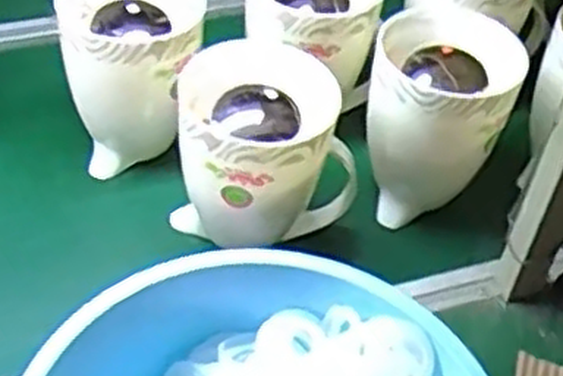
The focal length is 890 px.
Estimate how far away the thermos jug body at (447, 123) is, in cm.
96.2
